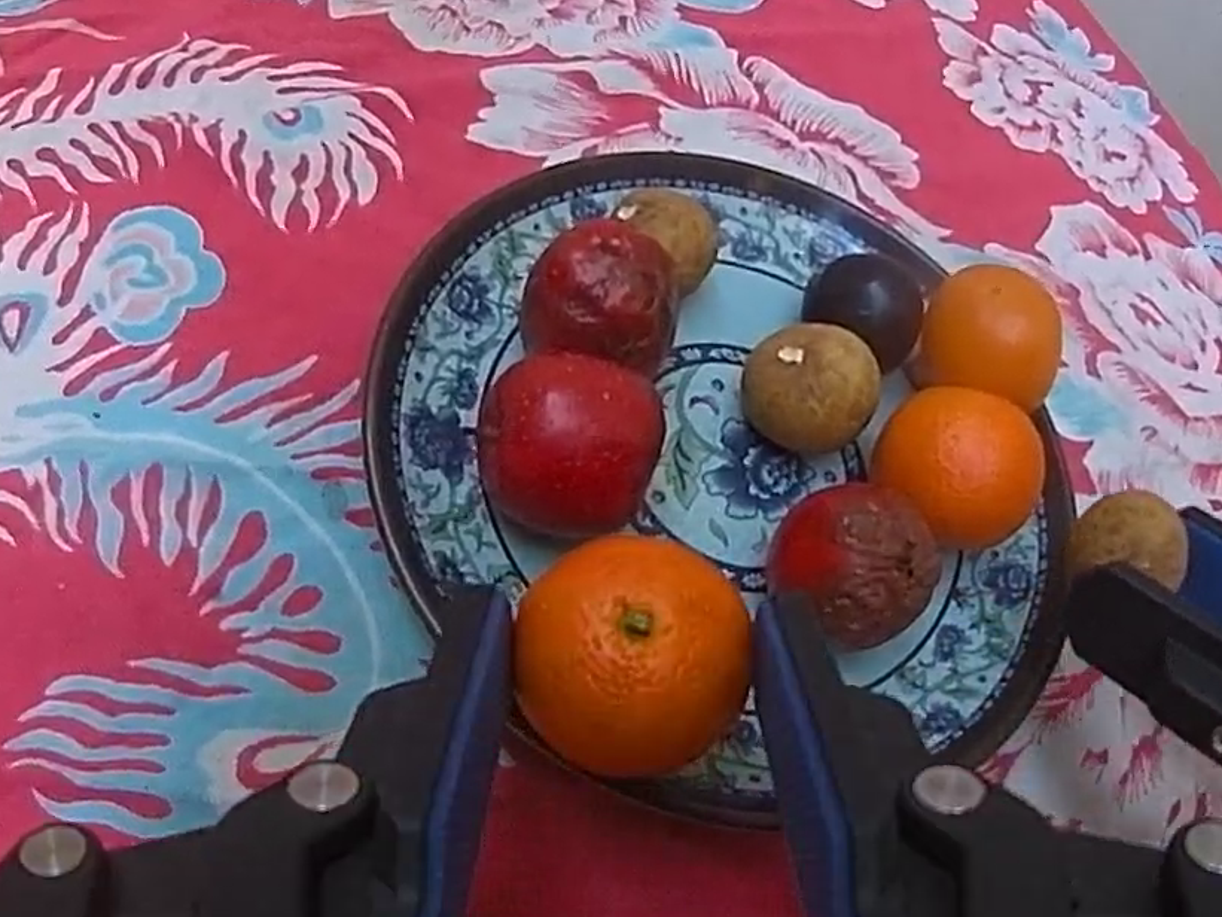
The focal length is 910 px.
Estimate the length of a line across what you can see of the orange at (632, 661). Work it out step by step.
Real size ≈ 3.4 cm
Edge pixels: (632, 535), (632, 779)
Size in the image = 779 - 535 = 244 px
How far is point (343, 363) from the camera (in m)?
0.17
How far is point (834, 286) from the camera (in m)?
0.19
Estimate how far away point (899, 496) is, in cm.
15.2
